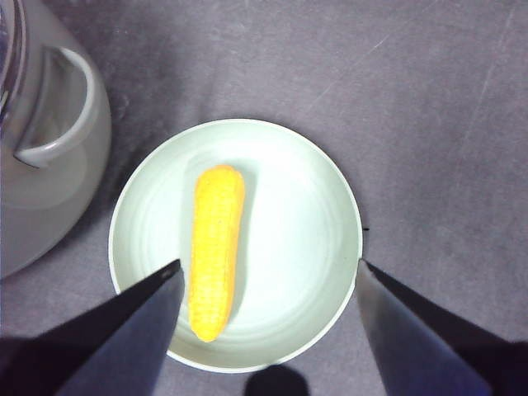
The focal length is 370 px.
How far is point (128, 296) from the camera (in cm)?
9.8
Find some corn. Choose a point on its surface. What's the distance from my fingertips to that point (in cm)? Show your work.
Where the fingertips would meet: pixel (270, 268), depth ≈ 13.4 cm
Corn: pixel (219, 193), depth ≈ 28.9 cm
Forward = object depth - fingertip depth = 28.9 - 13.4 = 15.5 cm
Right of the fingertips ≈ -4.0 cm
Down from the fingertips ≈ -2.9 cm
Straight-line distance = √(forward² + right² + down²) = √(15.5² + (-4.0)² + (-2.9)²) = 16.3 cm
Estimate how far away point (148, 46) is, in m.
0.366
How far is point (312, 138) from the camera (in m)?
0.343
